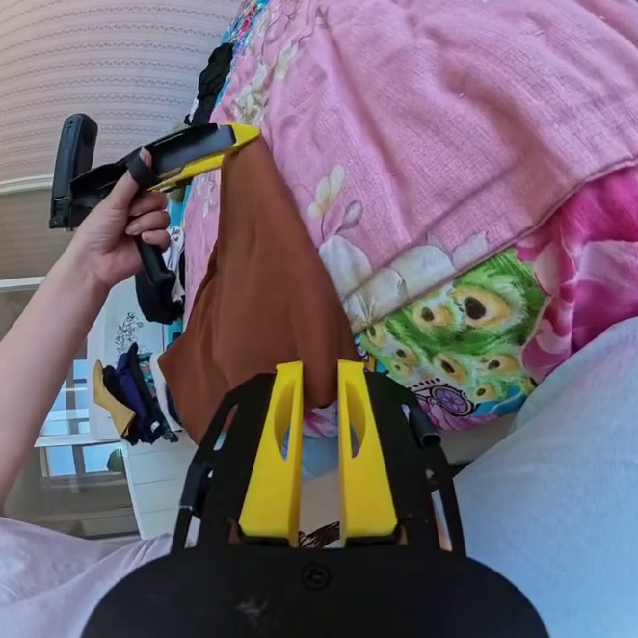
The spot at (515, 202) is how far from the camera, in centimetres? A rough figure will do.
9 centimetres

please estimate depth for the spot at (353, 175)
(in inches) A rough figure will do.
6 inches

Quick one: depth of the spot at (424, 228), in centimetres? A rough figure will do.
13 centimetres

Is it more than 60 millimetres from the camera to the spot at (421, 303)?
yes

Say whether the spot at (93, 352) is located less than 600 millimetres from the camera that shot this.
no

